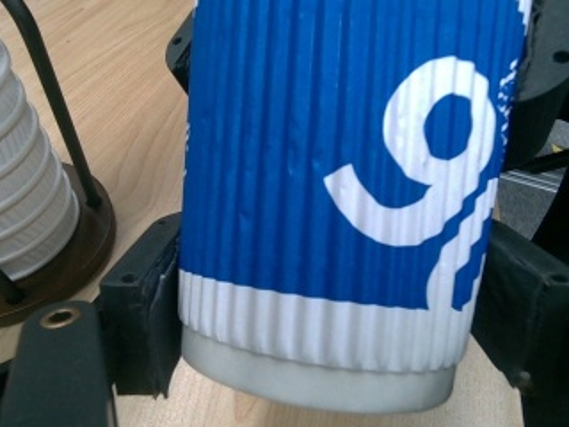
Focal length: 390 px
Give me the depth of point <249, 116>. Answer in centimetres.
5.9 cm.
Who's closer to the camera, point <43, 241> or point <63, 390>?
Point <63, 390>.
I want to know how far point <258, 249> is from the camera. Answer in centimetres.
6.0 cm.
